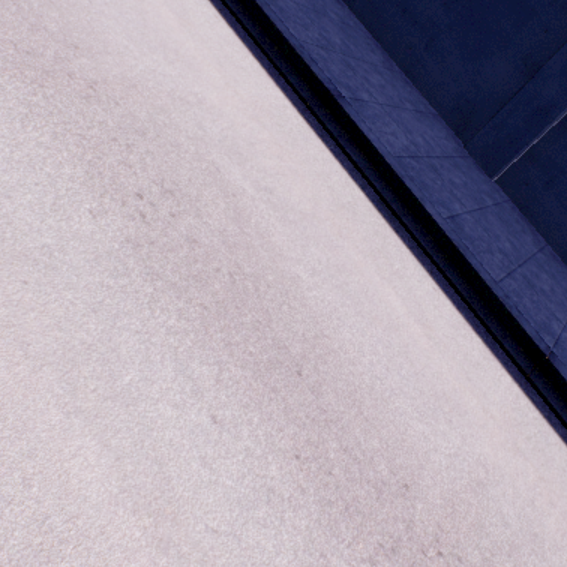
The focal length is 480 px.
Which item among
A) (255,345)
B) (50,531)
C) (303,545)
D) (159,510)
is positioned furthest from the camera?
(255,345)

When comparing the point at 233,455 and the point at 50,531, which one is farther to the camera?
the point at 233,455

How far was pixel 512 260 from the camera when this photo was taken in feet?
25.9

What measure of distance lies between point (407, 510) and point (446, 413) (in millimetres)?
1368

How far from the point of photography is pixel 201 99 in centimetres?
578

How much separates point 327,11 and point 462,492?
9837mm

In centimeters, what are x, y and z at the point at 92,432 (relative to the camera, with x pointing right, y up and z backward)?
(-105, -85, -274)

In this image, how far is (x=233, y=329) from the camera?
3.81m

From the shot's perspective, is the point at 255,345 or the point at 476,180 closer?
the point at 255,345

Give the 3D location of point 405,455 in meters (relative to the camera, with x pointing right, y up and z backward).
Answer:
(1.07, -1.50, -3.94)

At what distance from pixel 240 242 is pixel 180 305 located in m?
1.09

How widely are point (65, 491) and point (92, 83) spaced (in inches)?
147

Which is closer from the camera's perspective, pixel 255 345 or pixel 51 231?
pixel 51 231

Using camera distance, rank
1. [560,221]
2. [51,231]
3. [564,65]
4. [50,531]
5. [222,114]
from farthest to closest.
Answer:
[560,221]
[564,65]
[222,114]
[51,231]
[50,531]

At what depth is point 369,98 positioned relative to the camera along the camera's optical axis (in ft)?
28.3

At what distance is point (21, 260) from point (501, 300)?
576 centimetres

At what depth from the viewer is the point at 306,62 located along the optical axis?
774 cm

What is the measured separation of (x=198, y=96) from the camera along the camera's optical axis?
5788 millimetres

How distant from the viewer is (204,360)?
3.47 meters

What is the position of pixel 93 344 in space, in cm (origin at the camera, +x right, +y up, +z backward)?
(-116, -40, -310)

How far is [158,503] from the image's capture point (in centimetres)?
266

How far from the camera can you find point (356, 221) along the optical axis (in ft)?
20.0

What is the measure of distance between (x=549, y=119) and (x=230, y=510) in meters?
9.75
